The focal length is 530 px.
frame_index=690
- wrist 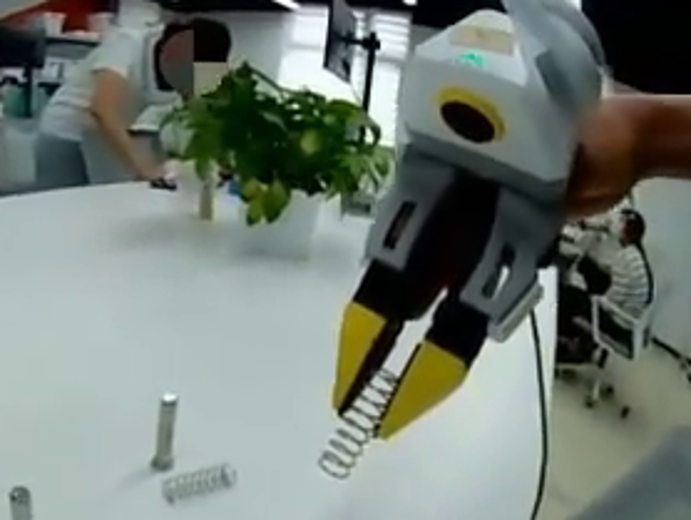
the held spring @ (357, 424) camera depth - 227 millimeters.
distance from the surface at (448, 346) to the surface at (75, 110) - 1707 millimeters.
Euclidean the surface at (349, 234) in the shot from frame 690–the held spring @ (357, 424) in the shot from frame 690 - 1087 millimeters.
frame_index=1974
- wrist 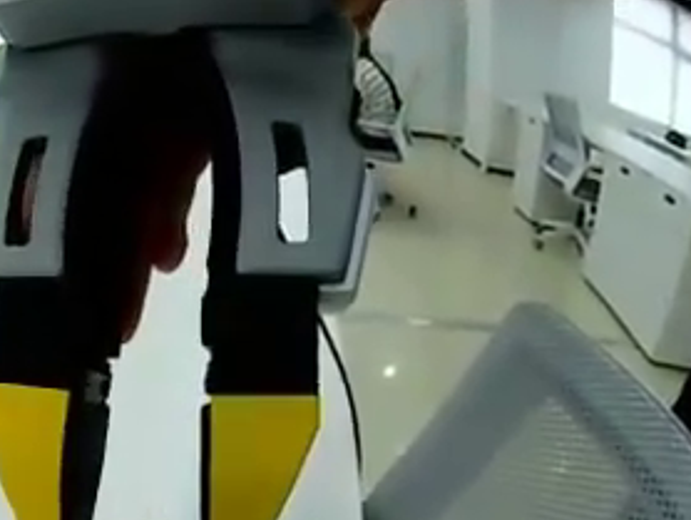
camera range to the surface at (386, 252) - 2881 millimeters.
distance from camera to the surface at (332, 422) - 381 millimeters.
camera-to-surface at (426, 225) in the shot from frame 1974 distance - 3371 millimeters.
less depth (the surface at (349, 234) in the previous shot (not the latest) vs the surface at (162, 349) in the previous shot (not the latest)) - The surface at (162, 349) in the previous shot (not the latest).
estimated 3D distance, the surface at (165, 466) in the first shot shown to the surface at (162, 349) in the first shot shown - 191 millimeters.
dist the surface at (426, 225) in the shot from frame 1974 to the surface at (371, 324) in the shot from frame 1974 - 1350 millimeters.
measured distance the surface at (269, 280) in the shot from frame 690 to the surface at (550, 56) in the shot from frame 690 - 668 millimeters.
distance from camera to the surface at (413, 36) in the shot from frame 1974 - 4930 millimeters.
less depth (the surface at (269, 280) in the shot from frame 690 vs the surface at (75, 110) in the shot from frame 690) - The surface at (269, 280) in the shot from frame 690.
